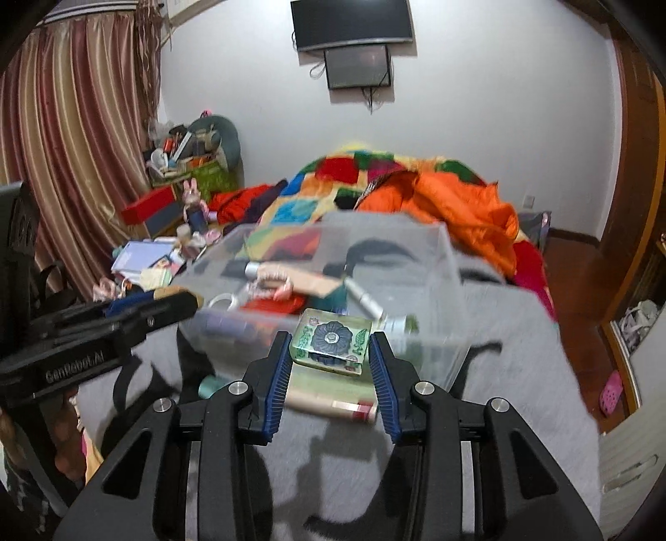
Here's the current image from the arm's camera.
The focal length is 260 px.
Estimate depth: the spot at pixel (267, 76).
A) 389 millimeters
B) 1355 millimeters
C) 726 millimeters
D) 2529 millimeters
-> B)
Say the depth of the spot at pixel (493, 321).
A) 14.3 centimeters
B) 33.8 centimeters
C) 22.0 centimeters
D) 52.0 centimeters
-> C)
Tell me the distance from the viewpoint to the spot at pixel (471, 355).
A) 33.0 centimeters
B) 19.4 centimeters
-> B)
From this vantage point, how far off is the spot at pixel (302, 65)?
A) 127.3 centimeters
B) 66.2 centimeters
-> A)
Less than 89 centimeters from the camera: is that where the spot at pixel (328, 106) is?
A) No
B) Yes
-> A)
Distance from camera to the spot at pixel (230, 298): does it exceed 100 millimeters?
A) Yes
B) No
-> A)
